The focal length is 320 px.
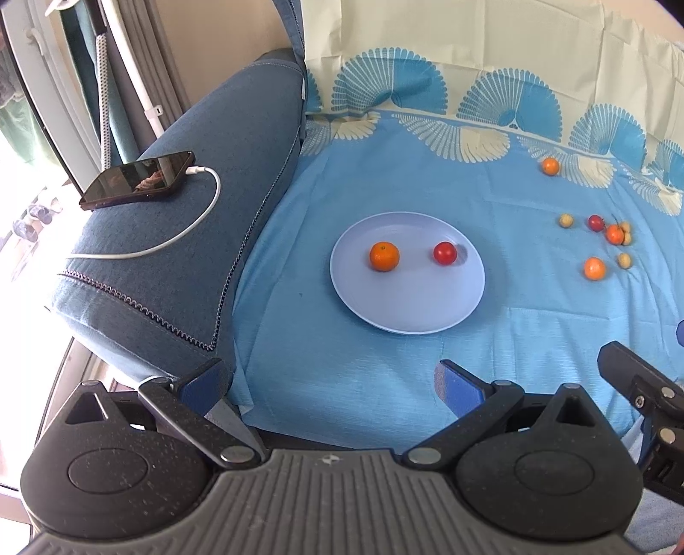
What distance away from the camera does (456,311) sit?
0.359 metres

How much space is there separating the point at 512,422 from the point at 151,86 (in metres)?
1.042

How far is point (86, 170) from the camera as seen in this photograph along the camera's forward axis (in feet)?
2.513

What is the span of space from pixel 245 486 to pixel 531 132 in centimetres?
82.0

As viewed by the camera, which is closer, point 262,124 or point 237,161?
point 237,161

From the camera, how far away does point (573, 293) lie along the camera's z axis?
1.186 ft

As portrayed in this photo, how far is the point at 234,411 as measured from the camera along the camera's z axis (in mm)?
313

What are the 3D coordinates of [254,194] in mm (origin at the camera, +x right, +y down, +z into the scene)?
(-113, -130, 432)

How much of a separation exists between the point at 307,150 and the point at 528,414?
2.026 ft

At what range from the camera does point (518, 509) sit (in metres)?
0.039

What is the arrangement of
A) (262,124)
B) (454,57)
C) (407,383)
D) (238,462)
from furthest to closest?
(454,57), (262,124), (407,383), (238,462)

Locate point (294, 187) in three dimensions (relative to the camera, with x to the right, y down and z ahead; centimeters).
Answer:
(-6.4, -16.3, 50.7)

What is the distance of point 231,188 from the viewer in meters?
0.375

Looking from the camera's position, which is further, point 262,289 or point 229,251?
point 262,289

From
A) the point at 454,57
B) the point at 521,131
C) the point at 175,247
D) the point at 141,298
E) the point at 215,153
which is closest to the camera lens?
the point at 141,298

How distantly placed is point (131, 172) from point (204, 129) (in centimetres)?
12.8

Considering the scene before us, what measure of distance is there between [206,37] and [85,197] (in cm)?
73.9

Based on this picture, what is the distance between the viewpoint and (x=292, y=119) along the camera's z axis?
0.552 meters

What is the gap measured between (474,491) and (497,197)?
54.4 cm

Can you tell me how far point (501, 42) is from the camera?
0.458 m

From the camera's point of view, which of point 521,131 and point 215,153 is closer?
point 215,153

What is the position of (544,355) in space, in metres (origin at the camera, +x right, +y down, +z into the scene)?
(0.257, 0.085, 0.318)

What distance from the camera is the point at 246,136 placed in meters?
0.421
